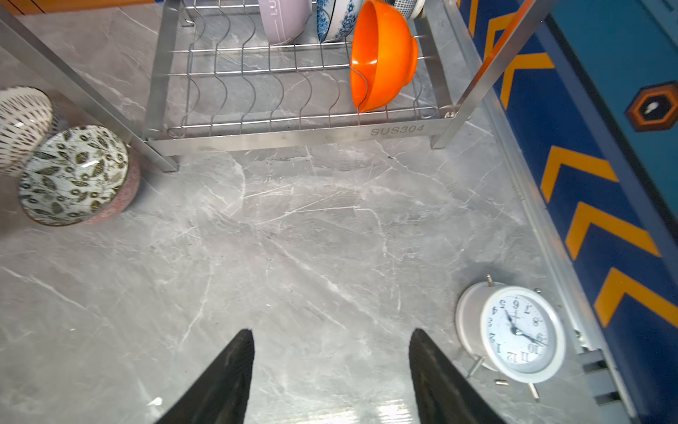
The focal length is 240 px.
Along the camera's viewing axis, the white alarm clock at (521, 334) is 9.1 inches out.
The Euclidean distance from the dish rack at (293, 136) to the surface at (257, 306) measures 7.6 inches.
The actual distance between the white alarm clock at (521, 334) and the surface at (279, 200) is close to 11.7 inches.
